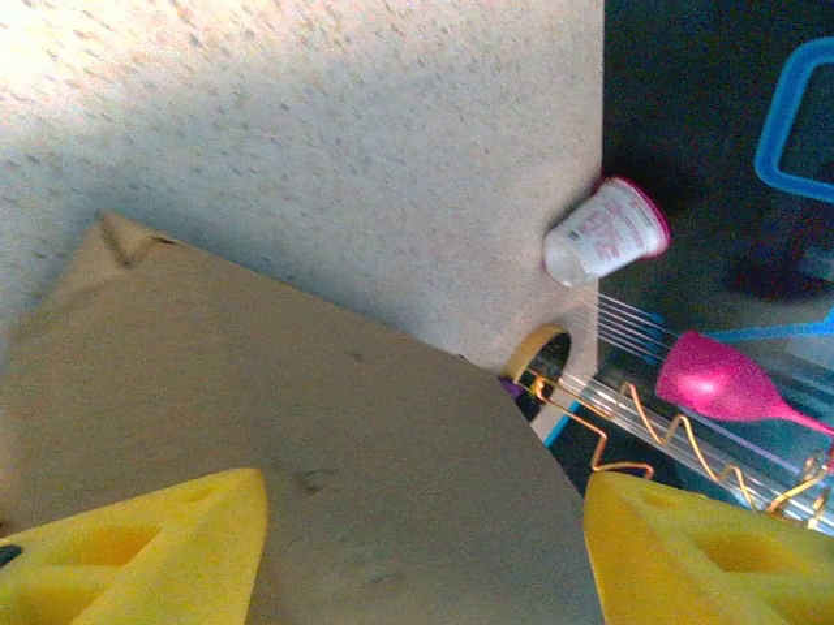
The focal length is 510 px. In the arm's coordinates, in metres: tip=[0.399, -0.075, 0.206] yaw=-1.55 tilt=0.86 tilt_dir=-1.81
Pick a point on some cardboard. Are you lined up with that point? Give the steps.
Cardboard: at (170, 365)
Going straight down, the gripper lands at: (57, 193)
Gap right in the image: about -0.008 m (measured parallel to the ground, though from here the point appears right of the landing spot)
Gap up in the image: about -0.027 m
Image right, in the arm's axes = (cos(yaw), sin(yaw)) = (cos(-1.55), sin(-1.55)) = (0.021, -1.000)
Image up, in the arm's axes = (-sin(yaw), cos(yaw)) = (1.000, 0.021)
Move = gap right * image right + gap up * image up = -0.008 * (0.021, -1.000) + (-0.027) * (1.000, 0.021) = (-0.027, 0.007) m
New position = tip + move = (0.399, -0.075) + (-0.027, 0.007) = (0.372, -0.068) m
Length of the move = sqrt((-0.027)^2 + 0.007^2) = 0.028 m
Lined up (within 0.02 m)? 0.028 >= 0.02, so no
